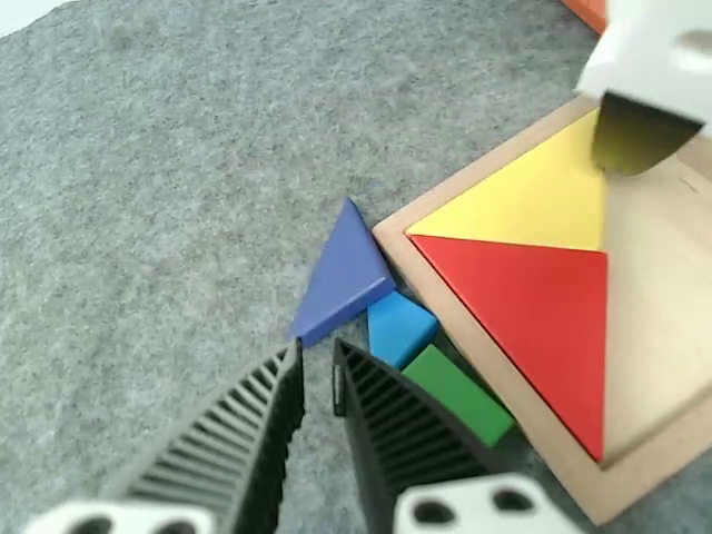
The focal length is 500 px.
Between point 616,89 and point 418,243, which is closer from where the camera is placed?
point 616,89

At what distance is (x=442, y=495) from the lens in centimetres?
7.3

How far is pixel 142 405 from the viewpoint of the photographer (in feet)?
0.637

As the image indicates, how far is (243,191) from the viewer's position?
237 millimetres

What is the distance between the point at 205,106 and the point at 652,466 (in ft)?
0.842

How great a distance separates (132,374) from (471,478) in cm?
16.1

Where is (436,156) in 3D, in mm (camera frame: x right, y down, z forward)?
(36, -50, 220)

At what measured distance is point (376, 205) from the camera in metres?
0.215

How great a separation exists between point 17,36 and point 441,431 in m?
0.426

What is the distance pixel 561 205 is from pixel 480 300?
0.050 m

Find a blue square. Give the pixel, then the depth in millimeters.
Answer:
(399, 326), 178 millimeters

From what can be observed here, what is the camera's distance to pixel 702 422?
0.481 ft

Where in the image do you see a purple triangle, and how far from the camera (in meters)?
(344, 274), 0.187 meters

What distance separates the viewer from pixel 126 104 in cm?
29.2

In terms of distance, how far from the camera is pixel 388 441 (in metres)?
0.092

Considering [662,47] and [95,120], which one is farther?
[95,120]

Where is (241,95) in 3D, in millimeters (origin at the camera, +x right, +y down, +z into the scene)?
(-61, -94, 272)

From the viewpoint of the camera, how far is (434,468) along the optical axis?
8.5cm

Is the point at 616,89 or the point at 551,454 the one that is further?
the point at 551,454
